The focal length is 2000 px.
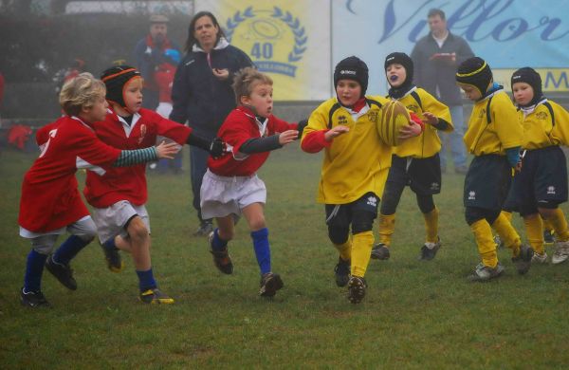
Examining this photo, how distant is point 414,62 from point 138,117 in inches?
755

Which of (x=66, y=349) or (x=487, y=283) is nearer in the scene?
(x=66, y=349)

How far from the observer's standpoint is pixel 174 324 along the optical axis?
43.3 feet

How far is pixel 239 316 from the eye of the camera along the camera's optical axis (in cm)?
1362

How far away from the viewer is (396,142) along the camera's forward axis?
47.2ft

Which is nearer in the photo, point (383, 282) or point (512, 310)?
point (512, 310)

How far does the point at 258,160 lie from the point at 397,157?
2.68 meters

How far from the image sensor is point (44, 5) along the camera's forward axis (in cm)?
4359

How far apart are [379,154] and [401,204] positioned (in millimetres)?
10523

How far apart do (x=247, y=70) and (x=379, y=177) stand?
1.53 meters

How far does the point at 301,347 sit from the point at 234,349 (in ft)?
1.30

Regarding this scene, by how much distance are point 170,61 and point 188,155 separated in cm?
494

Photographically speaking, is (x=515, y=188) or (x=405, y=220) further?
(x=405, y=220)

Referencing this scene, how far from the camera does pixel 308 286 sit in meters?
15.6

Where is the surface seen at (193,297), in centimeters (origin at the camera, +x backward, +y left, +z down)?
(-1513, 69, 85)

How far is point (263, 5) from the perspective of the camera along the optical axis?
39.1 meters

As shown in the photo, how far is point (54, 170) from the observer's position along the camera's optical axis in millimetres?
14078

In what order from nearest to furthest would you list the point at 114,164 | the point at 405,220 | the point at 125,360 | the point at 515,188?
the point at 125,360 < the point at 114,164 < the point at 515,188 < the point at 405,220

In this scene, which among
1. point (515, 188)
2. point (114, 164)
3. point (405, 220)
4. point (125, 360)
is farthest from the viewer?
point (405, 220)

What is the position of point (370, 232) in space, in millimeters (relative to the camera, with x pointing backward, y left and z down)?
(-14250, -611, 341)

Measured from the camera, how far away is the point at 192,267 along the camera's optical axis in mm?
17672

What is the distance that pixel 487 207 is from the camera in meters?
15.5

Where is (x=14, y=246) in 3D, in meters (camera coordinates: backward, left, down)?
(-19.89, 2.68, 0.61)
